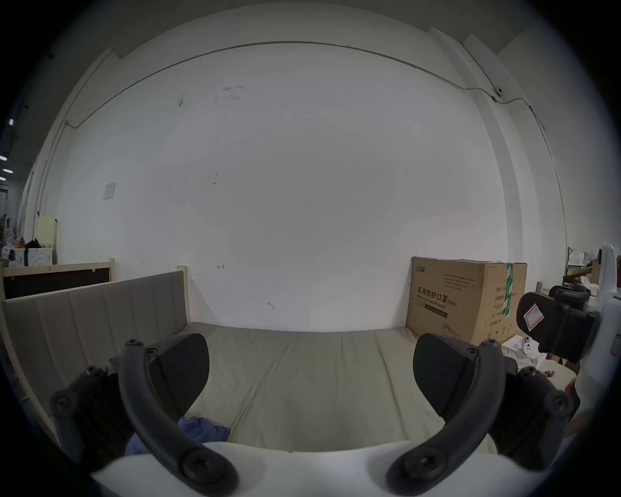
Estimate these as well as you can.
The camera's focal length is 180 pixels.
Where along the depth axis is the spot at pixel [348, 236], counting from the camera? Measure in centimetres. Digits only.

115.4

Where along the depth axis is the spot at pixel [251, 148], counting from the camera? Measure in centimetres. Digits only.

110.8

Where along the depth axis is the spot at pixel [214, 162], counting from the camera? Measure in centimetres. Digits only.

108.7

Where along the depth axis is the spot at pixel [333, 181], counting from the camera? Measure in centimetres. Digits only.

114.4

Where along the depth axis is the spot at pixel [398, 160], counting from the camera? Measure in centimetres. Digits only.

115.2

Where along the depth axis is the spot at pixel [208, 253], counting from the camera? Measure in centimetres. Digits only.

109.6

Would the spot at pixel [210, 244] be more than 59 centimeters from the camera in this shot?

Yes

